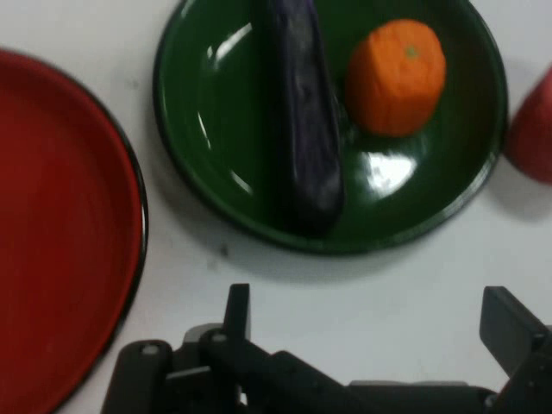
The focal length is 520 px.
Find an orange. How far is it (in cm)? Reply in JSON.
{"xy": [396, 77], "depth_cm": 31.1}
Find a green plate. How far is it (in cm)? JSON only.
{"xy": [207, 129], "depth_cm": 34.3}
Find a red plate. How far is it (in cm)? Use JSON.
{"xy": [61, 242], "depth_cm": 32.2}
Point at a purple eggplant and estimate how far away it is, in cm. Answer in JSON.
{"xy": [304, 121], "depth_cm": 31.3}
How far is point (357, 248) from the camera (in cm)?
30.4
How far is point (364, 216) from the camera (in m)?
0.336
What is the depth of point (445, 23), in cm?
36.7
